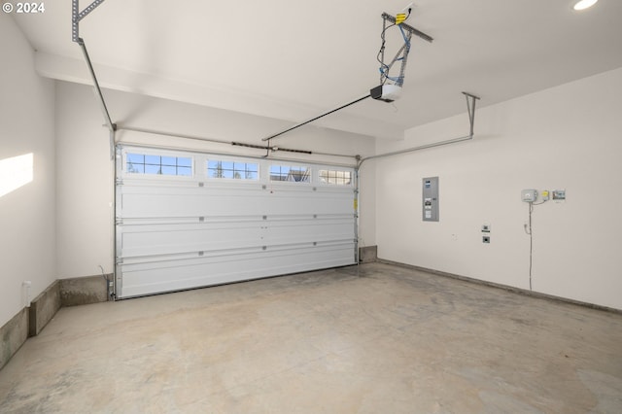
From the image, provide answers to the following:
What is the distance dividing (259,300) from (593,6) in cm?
480

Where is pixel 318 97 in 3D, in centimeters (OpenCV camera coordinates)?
(12, -174, 435)

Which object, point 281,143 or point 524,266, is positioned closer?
point 524,266

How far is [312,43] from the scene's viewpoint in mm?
2906

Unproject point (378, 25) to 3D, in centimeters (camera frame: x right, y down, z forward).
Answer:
(65, -174, 263)

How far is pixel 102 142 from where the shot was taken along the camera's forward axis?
401 centimetres

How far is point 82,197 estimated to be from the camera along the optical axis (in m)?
3.90

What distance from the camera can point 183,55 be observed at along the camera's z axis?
315 centimetres

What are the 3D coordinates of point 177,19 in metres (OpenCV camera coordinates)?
(-1.24, -1.73, 2.54)

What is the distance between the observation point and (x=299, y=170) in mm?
5855

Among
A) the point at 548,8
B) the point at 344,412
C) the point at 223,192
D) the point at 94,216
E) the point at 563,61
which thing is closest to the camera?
the point at 344,412

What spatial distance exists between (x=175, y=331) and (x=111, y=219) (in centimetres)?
215

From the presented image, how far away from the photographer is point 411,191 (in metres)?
6.14

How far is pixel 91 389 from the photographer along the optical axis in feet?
6.81

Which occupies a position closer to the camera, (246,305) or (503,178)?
(246,305)

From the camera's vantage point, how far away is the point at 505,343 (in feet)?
9.04

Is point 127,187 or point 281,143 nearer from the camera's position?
point 127,187

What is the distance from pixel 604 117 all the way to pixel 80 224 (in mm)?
7286

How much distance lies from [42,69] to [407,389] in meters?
4.86

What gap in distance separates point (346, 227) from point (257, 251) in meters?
2.26

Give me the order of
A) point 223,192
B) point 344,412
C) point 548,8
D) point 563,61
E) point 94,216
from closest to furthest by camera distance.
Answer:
point 344,412
point 548,8
point 563,61
point 94,216
point 223,192

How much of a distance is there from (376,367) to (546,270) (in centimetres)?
346

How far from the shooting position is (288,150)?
5605mm
